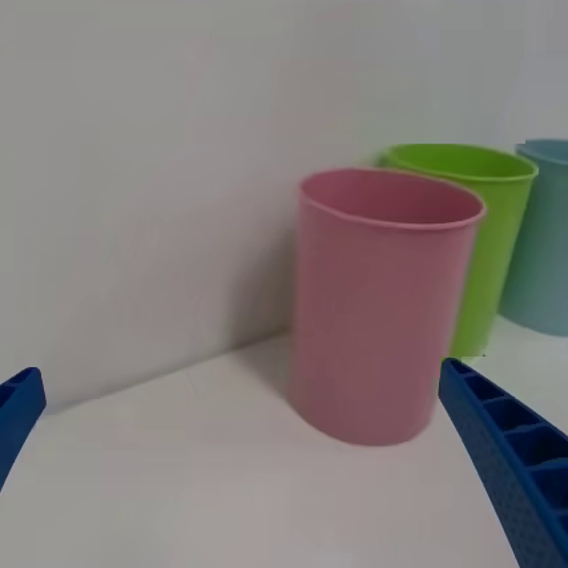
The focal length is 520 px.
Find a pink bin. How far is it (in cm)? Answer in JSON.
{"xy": [382, 302], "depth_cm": 42.4}
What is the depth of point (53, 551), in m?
0.383
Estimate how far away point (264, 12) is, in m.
0.494
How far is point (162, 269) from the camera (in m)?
0.530
